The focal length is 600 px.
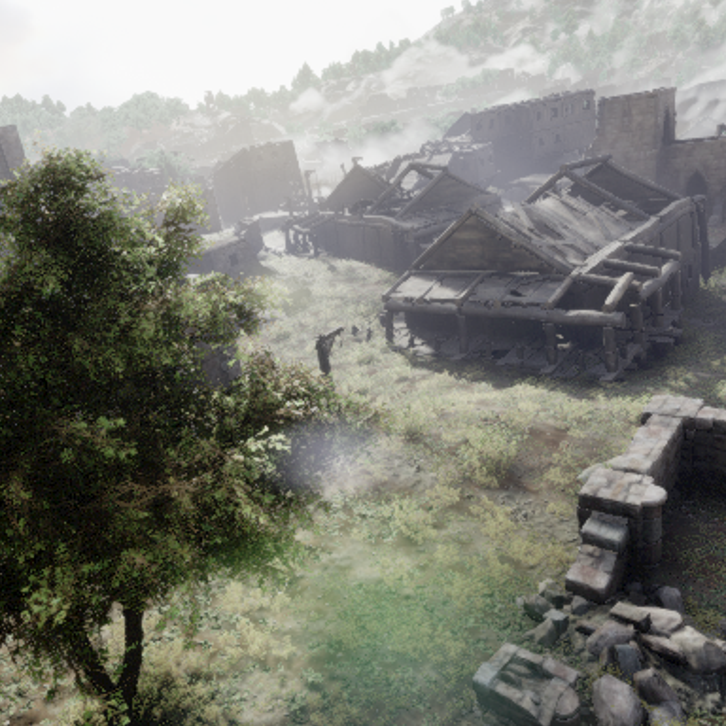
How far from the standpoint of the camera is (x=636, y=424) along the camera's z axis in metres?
21.6

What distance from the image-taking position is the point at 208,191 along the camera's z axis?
1937 inches

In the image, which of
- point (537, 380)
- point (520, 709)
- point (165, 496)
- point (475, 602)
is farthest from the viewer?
point (537, 380)

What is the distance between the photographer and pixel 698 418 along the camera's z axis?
17389 millimetres

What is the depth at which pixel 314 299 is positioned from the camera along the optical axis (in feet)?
127

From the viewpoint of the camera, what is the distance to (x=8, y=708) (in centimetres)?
1125

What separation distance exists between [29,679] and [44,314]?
345 inches

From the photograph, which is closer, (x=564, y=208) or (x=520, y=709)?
(x=520, y=709)

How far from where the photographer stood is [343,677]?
1193cm

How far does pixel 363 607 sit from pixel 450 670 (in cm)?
247

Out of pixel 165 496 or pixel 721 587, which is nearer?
pixel 165 496

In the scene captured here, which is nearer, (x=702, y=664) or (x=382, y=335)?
(x=702, y=664)

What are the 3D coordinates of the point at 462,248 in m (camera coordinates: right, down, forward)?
(4.72, -5.62, 30.21)

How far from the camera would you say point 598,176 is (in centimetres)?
3865

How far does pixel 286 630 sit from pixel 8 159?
3498 centimetres

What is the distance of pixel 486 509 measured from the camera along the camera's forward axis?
17.2 m

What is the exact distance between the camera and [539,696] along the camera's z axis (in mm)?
10937

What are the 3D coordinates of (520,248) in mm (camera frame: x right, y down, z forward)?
(7006, -5194, 28164)

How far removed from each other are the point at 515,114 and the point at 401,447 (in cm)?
5931

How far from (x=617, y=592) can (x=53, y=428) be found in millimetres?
12394

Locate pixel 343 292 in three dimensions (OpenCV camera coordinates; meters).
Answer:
(-1.47, -4.65, 39.58)

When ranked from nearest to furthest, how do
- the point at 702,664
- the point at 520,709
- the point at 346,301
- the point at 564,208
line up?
the point at 520,709 → the point at 702,664 → the point at 564,208 → the point at 346,301

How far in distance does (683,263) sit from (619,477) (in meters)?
25.6
